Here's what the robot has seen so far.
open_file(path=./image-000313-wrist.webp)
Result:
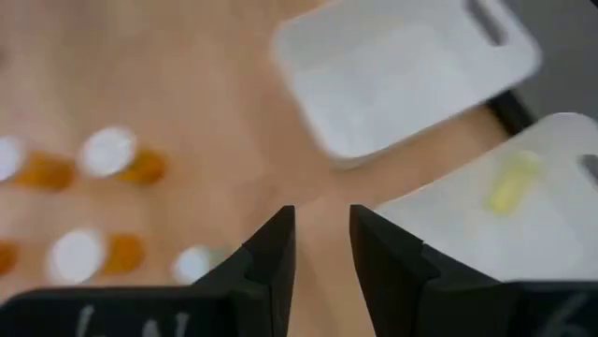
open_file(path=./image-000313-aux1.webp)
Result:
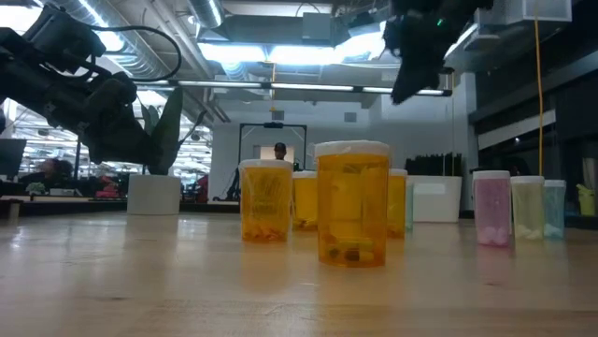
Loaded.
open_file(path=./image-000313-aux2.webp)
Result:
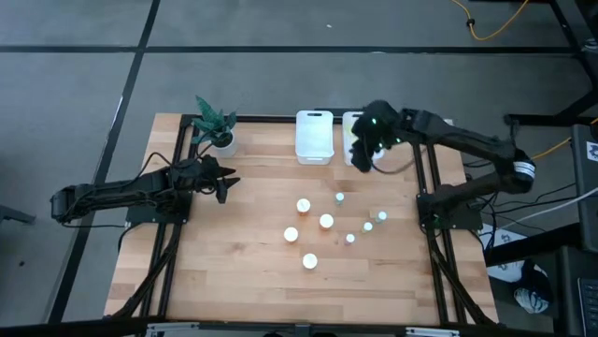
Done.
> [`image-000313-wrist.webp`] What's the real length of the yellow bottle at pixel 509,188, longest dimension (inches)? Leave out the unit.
2.6
